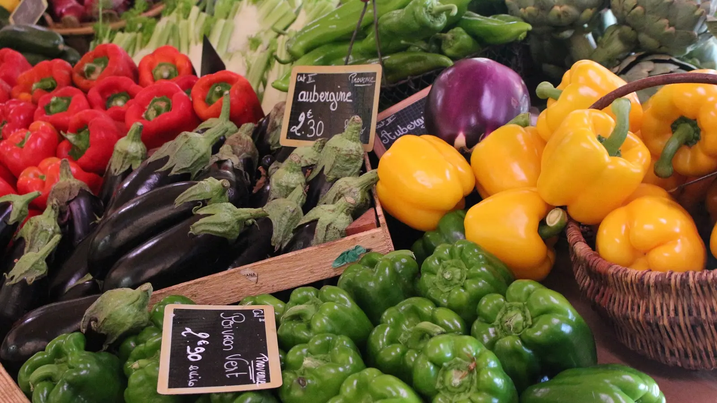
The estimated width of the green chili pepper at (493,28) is 3 cm.
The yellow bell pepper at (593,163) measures 8 cm across.
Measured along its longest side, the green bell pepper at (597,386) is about 12 cm.
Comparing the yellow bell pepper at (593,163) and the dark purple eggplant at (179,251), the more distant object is the dark purple eggplant.
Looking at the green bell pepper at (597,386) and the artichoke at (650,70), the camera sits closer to the green bell pepper.
